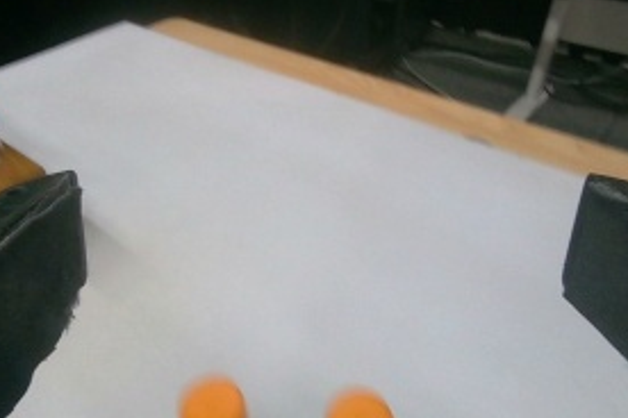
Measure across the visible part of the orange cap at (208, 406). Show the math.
Actual size: about 2.0 cm
Edges: (180, 406), (244, 406)
Apparent size = 244 - 180 = 64 px
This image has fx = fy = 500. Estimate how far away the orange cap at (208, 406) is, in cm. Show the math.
Distance from the camera = focal length * actual size / apparent size = 500 * 2.0 / 64 = 15.6 cm
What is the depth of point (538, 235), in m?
0.374
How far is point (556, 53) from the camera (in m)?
2.025
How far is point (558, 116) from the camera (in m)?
1.676
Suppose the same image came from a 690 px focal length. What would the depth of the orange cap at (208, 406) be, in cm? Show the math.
Distance from the camera = focal length * actual size / apparent size = 690 * 2.0 / 64 = 21.6 cm
